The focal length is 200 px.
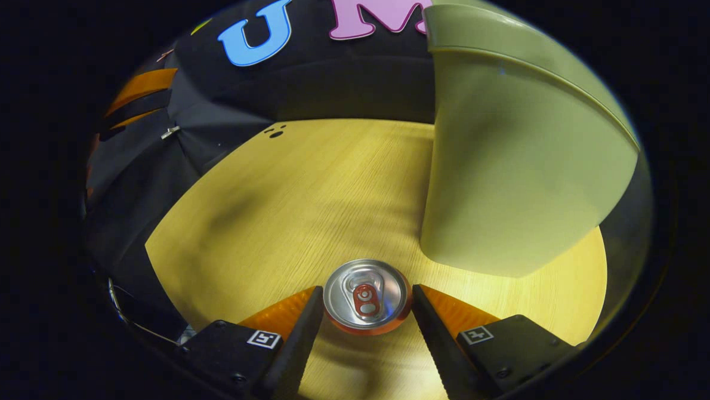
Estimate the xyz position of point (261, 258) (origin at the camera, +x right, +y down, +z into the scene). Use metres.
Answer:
(-0.142, 0.097, 0.251)

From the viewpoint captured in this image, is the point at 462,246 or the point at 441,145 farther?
the point at 462,246

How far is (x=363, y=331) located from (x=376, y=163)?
33.3cm

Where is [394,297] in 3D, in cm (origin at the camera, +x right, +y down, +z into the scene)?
(2.5, 7.0, 10.7)

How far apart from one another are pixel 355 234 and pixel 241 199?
0.28m

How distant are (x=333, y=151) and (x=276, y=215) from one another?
22.0 cm

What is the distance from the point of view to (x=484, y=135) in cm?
8.4

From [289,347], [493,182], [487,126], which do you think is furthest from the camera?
[493,182]

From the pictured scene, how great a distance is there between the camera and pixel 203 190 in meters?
0.45

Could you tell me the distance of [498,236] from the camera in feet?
0.42

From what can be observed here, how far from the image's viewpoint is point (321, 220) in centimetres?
28.9

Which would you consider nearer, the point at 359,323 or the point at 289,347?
the point at 289,347

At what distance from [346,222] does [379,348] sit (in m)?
0.20

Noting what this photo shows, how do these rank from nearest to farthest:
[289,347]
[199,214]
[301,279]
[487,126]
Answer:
[289,347], [487,126], [301,279], [199,214]

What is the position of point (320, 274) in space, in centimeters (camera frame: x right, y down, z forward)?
(-4.4, 10.5, 22.2)

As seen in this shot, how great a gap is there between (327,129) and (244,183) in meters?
0.30

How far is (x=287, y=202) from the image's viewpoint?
0.33m

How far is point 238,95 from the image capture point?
1.780ft

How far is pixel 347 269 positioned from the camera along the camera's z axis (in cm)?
12.1

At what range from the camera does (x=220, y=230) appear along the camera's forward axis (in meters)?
0.31

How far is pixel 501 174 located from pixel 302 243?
25.3 cm

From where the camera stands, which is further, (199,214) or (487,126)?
(199,214)

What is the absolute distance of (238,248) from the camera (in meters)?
0.27
